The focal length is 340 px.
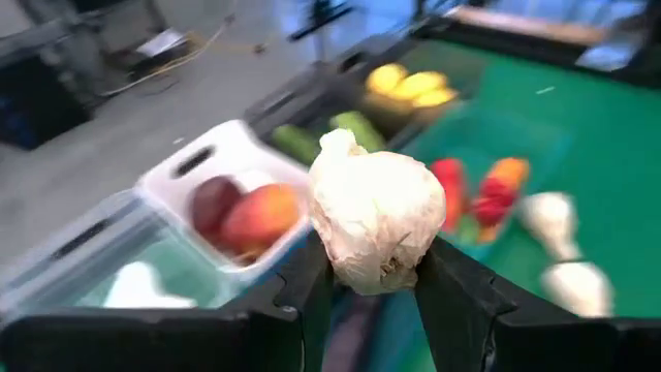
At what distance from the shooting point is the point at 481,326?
58mm

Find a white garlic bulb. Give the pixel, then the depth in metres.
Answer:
[374, 219], 0.084 metres

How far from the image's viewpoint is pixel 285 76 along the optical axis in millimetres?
2296

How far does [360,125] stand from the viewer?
1.441 ft

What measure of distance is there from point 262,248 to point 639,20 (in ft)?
1.900

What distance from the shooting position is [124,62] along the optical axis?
2694 millimetres

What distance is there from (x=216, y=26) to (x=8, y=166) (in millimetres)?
1992

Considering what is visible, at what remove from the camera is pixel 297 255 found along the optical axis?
87 millimetres

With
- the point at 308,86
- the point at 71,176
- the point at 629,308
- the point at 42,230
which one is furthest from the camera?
the point at 71,176

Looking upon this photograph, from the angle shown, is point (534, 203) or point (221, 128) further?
point (221, 128)

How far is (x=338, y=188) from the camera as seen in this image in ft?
0.301

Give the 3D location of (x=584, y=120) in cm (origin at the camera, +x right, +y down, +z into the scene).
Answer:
(34.3, -9.5, 45.2)

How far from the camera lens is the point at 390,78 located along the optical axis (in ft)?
1.659

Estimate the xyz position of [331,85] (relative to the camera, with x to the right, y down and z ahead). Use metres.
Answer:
(-0.004, -0.157, 0.502)

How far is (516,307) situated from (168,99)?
100.94 inches

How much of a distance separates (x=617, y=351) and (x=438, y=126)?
39.2 cm

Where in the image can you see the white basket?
(222, 171)

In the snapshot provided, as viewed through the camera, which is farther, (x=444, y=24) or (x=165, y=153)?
(x=165, y=153)

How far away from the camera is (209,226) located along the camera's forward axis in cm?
33.9
